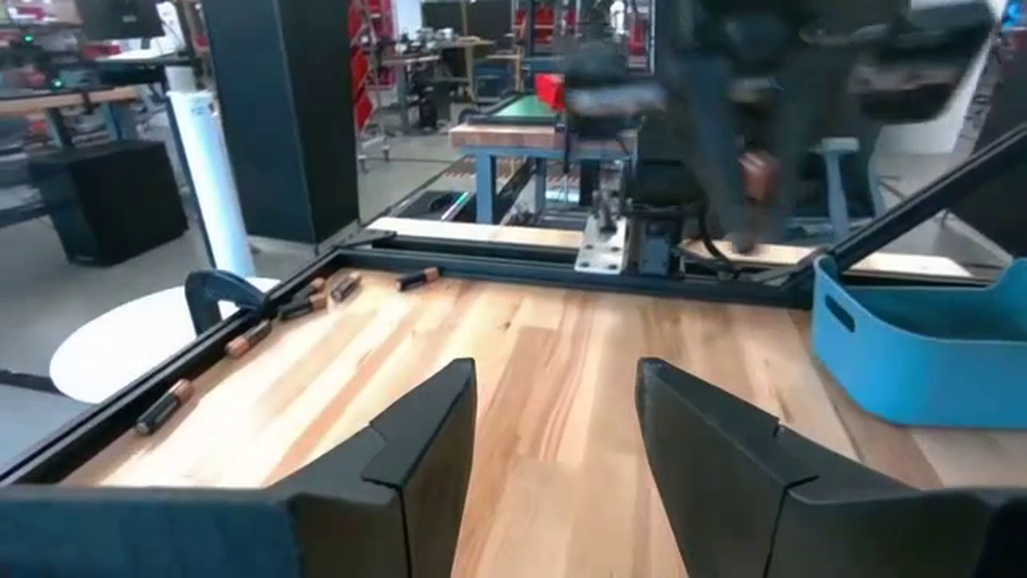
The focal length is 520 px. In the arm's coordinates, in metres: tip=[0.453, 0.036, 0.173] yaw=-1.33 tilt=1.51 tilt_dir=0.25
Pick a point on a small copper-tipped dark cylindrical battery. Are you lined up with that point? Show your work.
Small copper-tipped dark cylindrical battery: at (172, 400)
Where the gripper would land if lowered vertically: below the picture
Gap right in the picture: about -0.269 m
Gap up in the picture: about 0.222 m
Picture right, in the arm's axes = (cos(yaw), sin(yaw)) = (cos(-1.33), sin(-1.33)) = (0.238, -0.971)
Picture up, in the arm's axes = (-sin(yaw), cos(yaw)) = (0.971, 0.238)
Move = gap right * picture right + gap up * picture up = -0.269 * (0.238, -0.971) + 0.222 * (0.971, 0.238) = (0.152, 0.314) m
Goal = tip + move = (0.453, 0.036) + (0.152, 0.314) = (0.605, 0.350) m
Distance to move = sqrt(0.152^2 + 0.314^2) = 0.349 m
Lined up (within 0.02 m)? 0.349 >= 0.02, so no
